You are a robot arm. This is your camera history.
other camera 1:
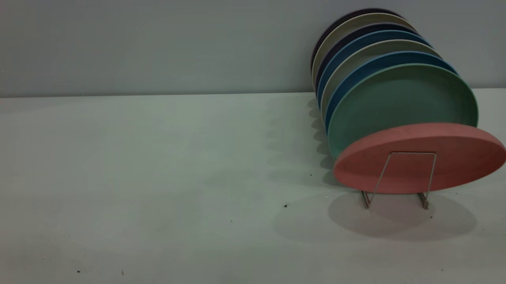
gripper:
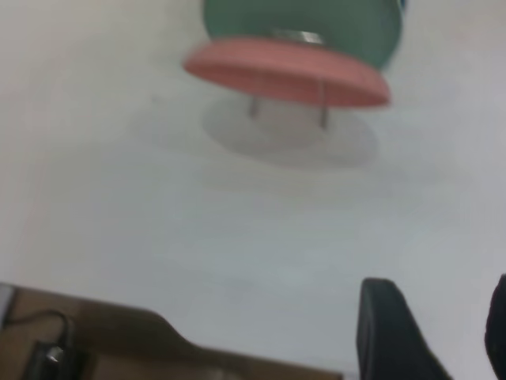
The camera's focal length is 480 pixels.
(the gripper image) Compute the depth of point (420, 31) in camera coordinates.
~60.3 centimeters
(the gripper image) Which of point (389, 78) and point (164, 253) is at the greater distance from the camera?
Point (389, 78)
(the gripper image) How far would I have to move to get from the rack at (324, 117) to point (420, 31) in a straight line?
~17.5 centimeters
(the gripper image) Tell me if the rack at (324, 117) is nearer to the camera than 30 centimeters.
No
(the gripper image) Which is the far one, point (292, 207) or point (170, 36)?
Point (170, 36)
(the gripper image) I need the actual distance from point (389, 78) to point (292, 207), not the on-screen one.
~20.4 centimeters
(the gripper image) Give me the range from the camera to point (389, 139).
~54.2 centimeters
